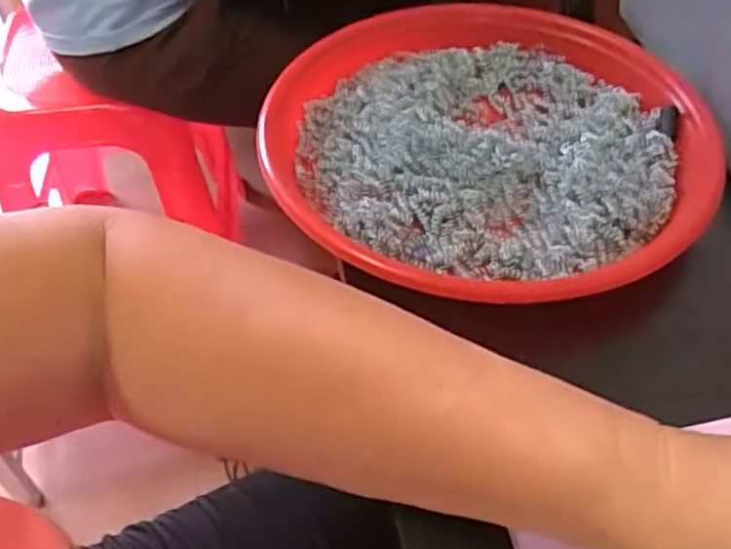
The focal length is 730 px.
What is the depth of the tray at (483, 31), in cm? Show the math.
Edge pixels: (257, 152), (724, 152)
True span ~ 26.0 cm
Apparent span = 724 - 257 = 467 px
Depth = focal length * true span / apparent span = 730 * 26.0 / 467 = 40.6 cm
